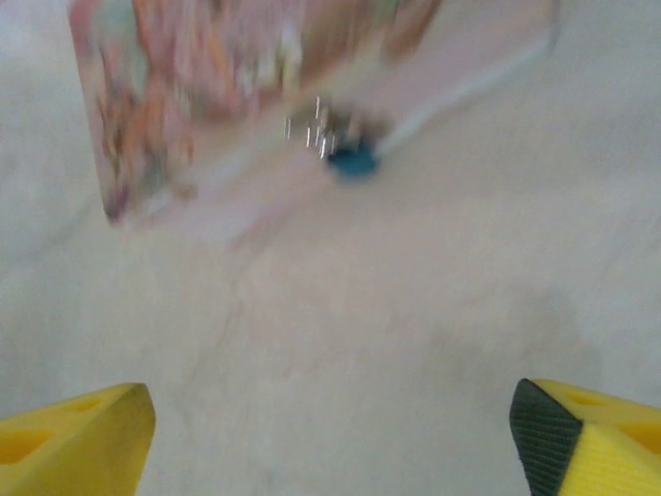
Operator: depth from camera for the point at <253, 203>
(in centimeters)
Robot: 24.2 centimetres
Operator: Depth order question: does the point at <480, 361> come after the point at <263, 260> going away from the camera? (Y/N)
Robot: N
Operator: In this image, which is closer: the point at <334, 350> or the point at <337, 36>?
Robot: The point at <337, 36>
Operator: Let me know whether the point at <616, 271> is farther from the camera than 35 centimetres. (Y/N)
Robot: N
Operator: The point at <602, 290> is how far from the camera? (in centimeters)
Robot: 18.4 centimetres
